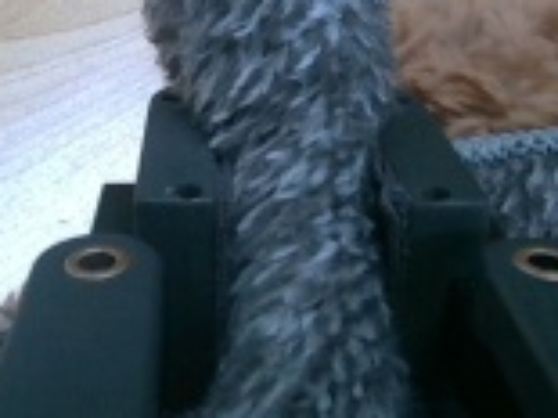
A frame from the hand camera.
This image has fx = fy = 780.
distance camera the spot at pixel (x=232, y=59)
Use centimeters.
9.8cm

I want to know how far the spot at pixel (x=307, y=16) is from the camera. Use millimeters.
99mm

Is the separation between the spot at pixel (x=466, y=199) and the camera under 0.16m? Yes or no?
Yes

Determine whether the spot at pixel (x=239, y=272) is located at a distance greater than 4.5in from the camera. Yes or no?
No

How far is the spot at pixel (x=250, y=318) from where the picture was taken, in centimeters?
8.4cm

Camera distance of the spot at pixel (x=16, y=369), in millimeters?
62mm

